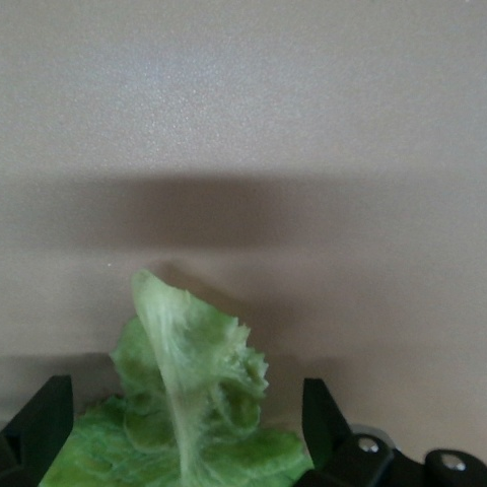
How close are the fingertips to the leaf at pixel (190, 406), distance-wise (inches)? about 0.7 inches
